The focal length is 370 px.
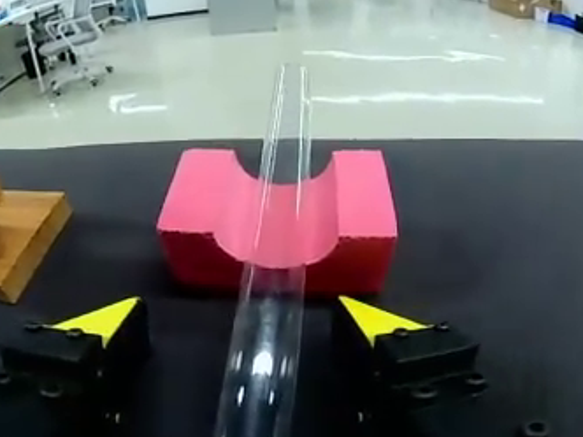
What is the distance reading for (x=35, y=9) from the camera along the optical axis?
232.3 cm

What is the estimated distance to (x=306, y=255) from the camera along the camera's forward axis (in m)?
0.128

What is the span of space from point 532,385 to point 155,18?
5302 mm

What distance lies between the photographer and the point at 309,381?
4.46 inches

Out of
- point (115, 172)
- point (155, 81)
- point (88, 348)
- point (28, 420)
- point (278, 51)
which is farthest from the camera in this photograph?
point (278, 51)

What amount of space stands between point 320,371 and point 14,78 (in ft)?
13.972

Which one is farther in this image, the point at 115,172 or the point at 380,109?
the point at 380,109

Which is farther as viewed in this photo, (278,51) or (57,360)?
(278,51)

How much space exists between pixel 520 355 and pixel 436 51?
3.273 metres

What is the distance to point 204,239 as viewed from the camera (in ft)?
0.402

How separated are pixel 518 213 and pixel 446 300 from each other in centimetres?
7.7

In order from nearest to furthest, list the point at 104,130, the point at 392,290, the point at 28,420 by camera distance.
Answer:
1. the point at 28,420
2. the point at 392,290
3. the point at 104,130

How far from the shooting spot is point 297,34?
3269 millimetres

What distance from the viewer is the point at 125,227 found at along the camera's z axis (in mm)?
171

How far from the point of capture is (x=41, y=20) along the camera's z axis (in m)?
2.401

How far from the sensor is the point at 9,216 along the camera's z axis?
15.6 centimetres

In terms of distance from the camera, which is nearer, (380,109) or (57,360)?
(57,360)

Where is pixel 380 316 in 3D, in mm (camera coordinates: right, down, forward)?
(24, 27, 96)

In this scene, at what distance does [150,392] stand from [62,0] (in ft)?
12.720

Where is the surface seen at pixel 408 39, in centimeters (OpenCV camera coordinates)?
(113.5, -162.5, 306.1)

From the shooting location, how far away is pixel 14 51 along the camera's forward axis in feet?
9.041

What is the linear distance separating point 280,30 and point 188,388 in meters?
3.817

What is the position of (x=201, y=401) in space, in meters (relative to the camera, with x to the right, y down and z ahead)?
(-0.028, 0.061, 0.109)
